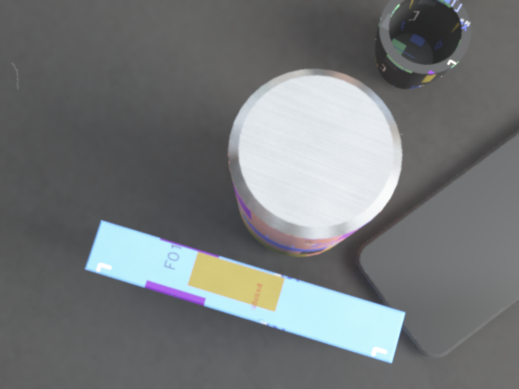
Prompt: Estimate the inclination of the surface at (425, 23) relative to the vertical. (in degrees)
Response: 9°

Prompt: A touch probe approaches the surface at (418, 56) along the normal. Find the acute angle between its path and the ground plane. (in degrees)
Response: 90°

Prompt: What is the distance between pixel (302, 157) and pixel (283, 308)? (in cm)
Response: 7 cm

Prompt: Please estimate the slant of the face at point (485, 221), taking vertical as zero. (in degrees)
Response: 90°

